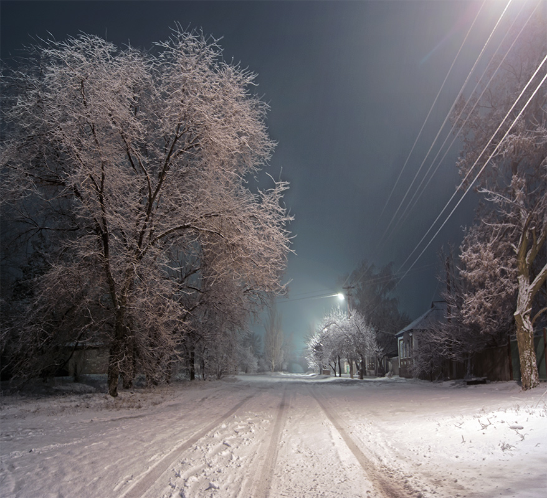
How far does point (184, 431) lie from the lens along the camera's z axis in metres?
7.86

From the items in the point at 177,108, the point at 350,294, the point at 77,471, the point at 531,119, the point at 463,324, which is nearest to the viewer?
the point at 77,471

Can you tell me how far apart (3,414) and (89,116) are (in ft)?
25.4

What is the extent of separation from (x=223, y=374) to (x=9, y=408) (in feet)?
75.6

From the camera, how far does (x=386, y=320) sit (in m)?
58.0

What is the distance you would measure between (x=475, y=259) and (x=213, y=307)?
10.9 metres

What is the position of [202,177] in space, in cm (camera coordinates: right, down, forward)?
(-211, -215, 1228)

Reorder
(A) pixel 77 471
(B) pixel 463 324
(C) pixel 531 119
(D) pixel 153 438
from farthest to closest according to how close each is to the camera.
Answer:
(B) pixel 463 324, (C) pixel 531 119, (D) pixel 153 438, (A) pixel 77 471

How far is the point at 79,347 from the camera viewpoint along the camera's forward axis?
16.7 meters

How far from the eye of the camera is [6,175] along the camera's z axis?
11.5 metres

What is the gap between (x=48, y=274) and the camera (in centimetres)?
1120

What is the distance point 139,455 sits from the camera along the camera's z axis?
5973 millimetres

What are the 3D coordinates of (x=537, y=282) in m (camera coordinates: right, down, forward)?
(8.90, 1.14, 13.86)

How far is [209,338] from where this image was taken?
20734mm

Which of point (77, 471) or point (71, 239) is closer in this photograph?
point (77, 471)

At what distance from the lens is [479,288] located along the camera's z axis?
1655cm

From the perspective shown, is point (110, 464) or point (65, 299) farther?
point (65, 299)

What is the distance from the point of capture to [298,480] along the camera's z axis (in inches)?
192

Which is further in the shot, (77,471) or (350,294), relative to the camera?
(350,294)

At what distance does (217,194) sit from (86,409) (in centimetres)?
684

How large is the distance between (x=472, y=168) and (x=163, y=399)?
13774mm

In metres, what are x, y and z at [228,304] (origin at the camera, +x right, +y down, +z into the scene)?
(-1.92, 2.34, 17.48)

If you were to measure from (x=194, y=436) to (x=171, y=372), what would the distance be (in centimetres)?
1284
